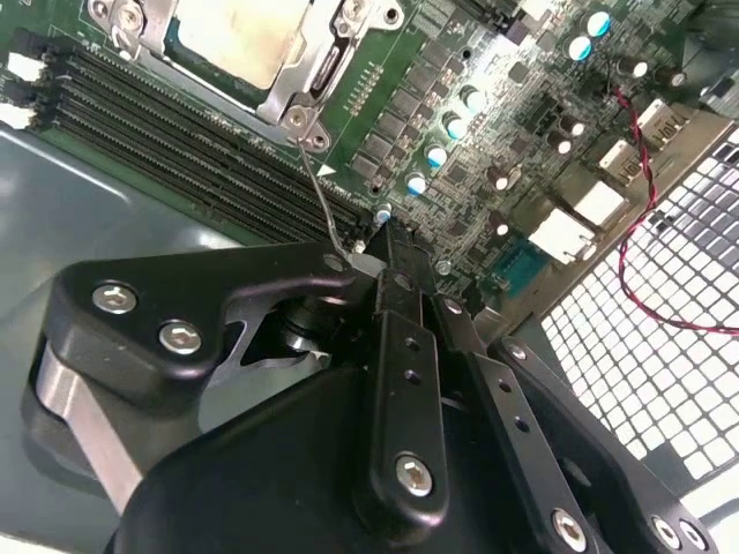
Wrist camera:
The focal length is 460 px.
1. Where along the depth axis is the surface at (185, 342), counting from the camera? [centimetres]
Roughly 6.9 centimetres
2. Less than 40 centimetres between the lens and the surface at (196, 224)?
Yes
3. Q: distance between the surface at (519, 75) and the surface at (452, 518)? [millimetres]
Roughly 168 millimetres
